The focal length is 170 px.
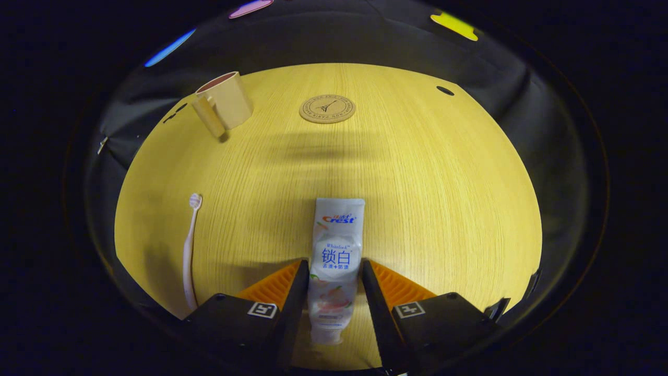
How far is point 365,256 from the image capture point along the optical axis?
0.145m

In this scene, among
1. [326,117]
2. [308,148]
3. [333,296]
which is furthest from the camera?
[326,117]

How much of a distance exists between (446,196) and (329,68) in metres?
0.466

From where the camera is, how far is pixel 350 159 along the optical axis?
195 millimetres

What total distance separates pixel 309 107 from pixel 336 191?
18.3cm

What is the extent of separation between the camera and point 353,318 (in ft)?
0.378

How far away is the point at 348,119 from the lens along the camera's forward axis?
0.231 m

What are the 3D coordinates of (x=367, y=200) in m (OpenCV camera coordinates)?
(0.033, 0.009, 0.171)

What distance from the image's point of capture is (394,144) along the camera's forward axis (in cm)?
20.6

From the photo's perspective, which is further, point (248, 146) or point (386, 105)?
point (386, 105)

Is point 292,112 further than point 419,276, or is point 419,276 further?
point 292,112

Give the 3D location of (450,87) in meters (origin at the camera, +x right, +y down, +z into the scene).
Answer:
(0.369, -0.379, 0.330)

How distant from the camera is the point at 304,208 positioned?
0.550ft

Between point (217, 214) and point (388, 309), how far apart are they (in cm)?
20.0

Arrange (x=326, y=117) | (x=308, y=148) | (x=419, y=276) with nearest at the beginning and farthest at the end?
1. (x=419, y=276)
2. (x=308, y=148)
3. (x=326, y=117)

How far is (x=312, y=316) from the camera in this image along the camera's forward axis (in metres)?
0.103

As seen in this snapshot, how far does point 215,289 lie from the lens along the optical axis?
12.2cm

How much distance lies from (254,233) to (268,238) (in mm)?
17

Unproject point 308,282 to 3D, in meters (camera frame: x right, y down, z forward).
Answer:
(-0.021, 0.082, 0.117)

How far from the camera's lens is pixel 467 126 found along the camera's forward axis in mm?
238

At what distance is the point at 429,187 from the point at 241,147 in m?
0.261

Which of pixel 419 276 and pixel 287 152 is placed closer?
pixel 419 276

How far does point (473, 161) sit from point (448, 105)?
191 mm
